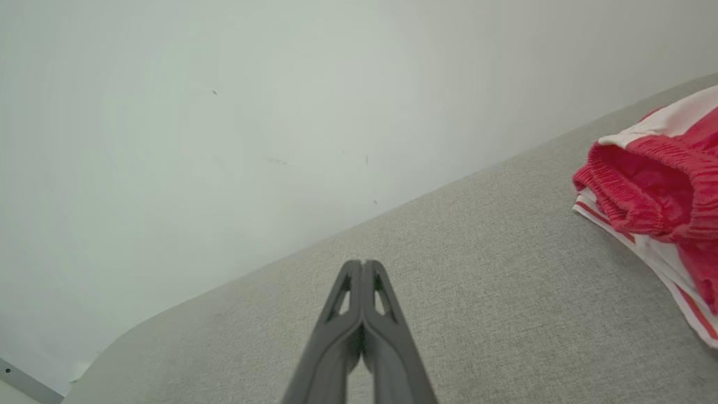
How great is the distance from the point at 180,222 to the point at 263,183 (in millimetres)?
226

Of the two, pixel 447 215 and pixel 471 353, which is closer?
pixel 471 353

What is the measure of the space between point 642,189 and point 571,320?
0.08m

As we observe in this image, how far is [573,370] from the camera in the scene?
0.17 metres

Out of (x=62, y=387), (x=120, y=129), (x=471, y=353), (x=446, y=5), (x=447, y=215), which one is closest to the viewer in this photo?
(x=471, y=353)

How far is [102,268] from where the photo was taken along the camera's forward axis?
0.84m

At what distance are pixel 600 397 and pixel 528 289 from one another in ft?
0.26

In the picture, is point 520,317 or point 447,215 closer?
point 520,317

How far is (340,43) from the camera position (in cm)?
57.9

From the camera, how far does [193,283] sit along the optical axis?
0.85 meters

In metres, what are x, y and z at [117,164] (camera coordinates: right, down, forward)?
(-0.499, -0.078, 0.707)

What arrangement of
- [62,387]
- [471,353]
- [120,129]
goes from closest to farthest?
[471,353]
[120,129]
[62,387]

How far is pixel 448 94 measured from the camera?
1.989 feet

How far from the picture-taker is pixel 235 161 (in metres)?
0.69

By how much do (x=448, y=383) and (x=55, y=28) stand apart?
0.81 metres

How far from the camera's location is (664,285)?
18.1 cm

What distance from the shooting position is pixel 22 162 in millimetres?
719

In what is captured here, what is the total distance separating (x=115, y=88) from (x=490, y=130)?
69.6 cm

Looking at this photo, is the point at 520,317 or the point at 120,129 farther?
the point at 120,129

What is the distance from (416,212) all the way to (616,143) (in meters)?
0.23

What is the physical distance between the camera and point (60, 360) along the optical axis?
40.37 inches

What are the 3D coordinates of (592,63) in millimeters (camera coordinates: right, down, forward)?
(392, -233, 570)

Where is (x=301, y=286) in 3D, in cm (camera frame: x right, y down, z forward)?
(-6.5, 9.5, 37.6)
